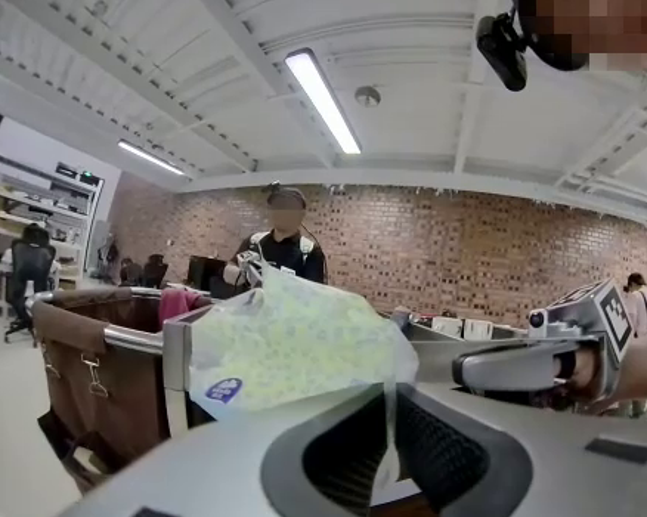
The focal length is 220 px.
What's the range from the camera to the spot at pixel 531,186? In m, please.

1.898 metres.

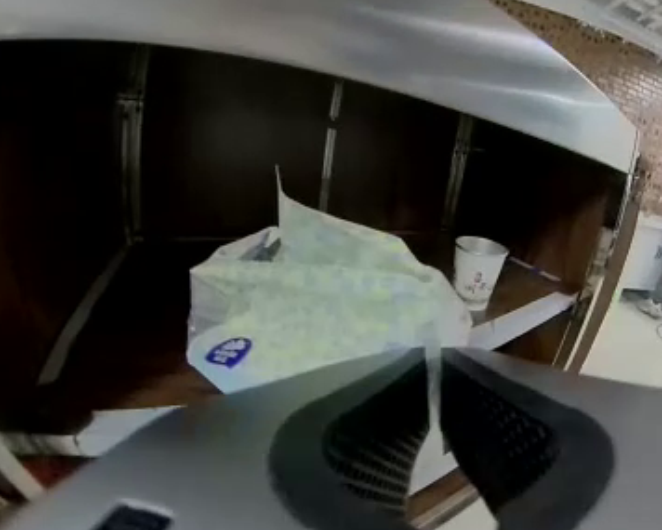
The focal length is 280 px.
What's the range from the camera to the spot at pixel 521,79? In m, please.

0.135 metres.

